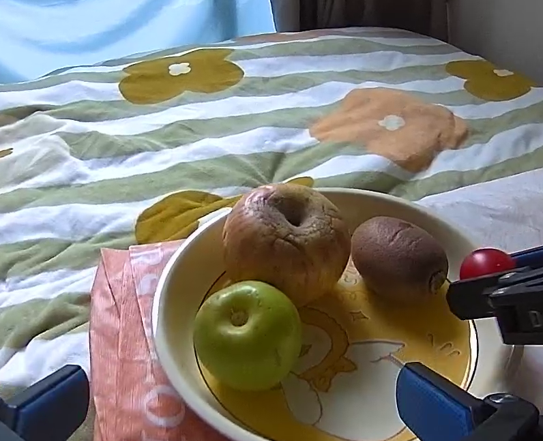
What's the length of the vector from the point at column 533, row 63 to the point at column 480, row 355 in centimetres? 123.2
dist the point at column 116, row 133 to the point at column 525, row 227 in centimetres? 71.5
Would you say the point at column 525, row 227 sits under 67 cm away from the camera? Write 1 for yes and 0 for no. 1
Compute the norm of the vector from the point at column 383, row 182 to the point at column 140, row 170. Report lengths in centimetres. 37.9
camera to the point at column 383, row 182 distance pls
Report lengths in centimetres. 74.2
